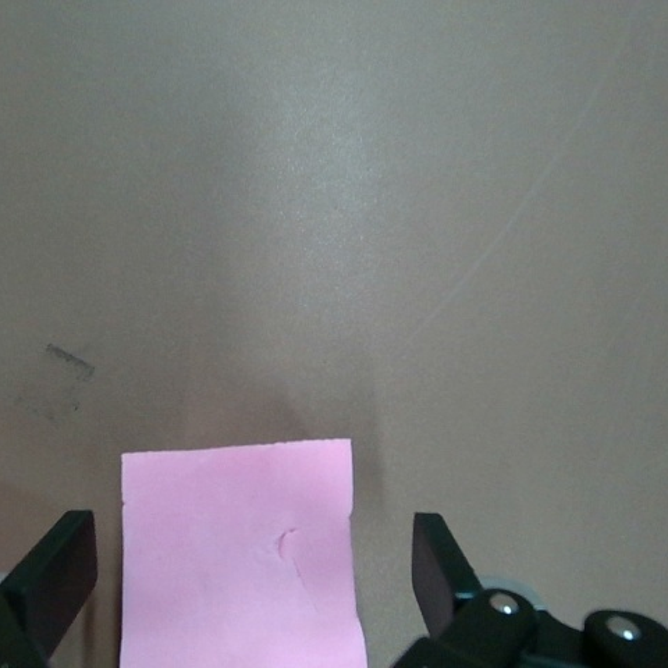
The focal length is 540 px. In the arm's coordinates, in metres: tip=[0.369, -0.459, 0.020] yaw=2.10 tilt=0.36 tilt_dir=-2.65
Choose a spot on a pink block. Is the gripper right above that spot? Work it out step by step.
Pink block: pixel (238, 581)
Spot straight below the gripper: (254, 543)
Offset right in the image ≈ -0.004 m
Offset up in the image ≈ -0.009 m
Image right, in the arm's axes = (cos(yaw), sin(yaw)) = (cos(2.10), sin(2.10)) = (-0.505, 0.863)
Image up, in the arm's axes = (-sin(yaw), cos(yaw)) = (-0.863, -0.505)
Move = offset right × image right + offset up × image up = -0.004 × (-0.505, 0.863) + (-0.009) × (-0.863, -0.505) = (0.010, 0.001) m
Target = tip + move = (0.369, -0.459) + (0.010, 0.001) = (0.379, -0.458) m
Length of the move = √(0.010² + 0.001²) = 0.010 m
Lined up (within 0.02 m)? 0.010 < 0.02, so yes
